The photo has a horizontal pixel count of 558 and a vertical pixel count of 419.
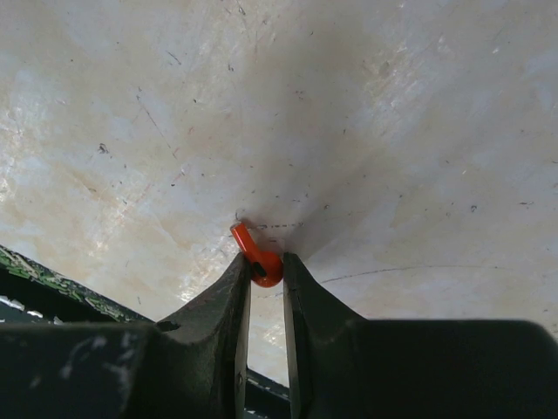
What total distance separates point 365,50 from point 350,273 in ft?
0.300

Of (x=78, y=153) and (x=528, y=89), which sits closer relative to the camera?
(x=528, y=89)

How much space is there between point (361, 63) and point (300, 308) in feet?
0.236

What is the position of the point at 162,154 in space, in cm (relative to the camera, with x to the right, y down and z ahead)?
(-4.3, -2.1, 12.5)

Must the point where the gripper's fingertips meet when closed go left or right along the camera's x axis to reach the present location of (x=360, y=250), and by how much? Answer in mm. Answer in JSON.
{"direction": "right", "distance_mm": 38}

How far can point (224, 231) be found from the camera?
0.474 feet

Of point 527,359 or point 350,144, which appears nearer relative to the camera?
point 527,359

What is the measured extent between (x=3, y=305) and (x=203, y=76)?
18.2 centimetres

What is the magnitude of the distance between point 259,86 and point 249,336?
135 mm

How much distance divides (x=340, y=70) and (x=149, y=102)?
2.48 inches

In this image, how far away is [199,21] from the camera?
97 mm

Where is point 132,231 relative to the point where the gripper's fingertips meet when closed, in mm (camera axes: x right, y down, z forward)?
(-61, -12, 1)

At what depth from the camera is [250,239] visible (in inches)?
5.44

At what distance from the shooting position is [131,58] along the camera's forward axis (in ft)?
0.346

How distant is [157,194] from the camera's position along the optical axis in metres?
0.136

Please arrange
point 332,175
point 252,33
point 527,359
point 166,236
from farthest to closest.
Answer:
point 166,236, point 332,175, point 252,33, point 527,359

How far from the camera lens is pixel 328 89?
0.346 ft

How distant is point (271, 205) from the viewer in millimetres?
134

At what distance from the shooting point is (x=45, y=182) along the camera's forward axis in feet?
0.453

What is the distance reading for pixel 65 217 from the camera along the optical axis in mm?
149

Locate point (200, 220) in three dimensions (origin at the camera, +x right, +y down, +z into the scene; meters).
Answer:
(-0.032, 0.003, 0.142)

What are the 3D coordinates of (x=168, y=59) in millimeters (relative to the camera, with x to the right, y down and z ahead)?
(-34, -47, 105)

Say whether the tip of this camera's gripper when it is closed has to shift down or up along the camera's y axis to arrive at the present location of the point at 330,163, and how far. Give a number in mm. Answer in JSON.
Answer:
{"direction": "up", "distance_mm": 37}

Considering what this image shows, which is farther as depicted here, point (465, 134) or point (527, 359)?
point (465, 134)

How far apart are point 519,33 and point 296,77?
2.42 inches

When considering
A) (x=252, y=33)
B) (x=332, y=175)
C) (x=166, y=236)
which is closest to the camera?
(x=252, y=33)

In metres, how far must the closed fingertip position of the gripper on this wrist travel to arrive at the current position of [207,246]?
0.028
